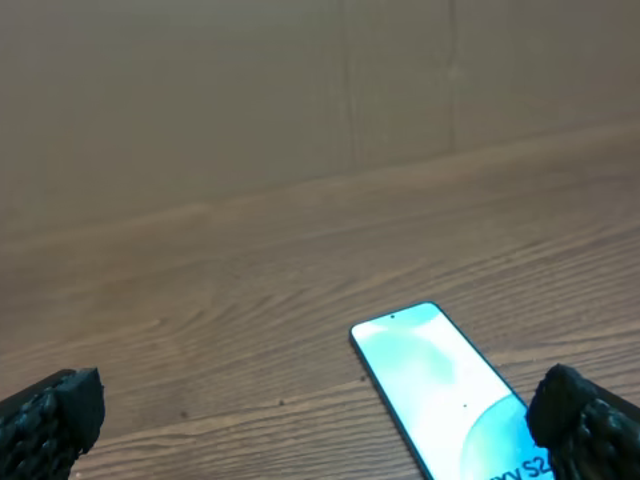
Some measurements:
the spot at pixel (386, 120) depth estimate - 60 cm
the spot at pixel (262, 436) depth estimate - 28 cm
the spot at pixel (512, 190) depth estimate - 52 cm
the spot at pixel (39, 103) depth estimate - 50 cm
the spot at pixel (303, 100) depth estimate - 56 cm
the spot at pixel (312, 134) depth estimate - 59 cm
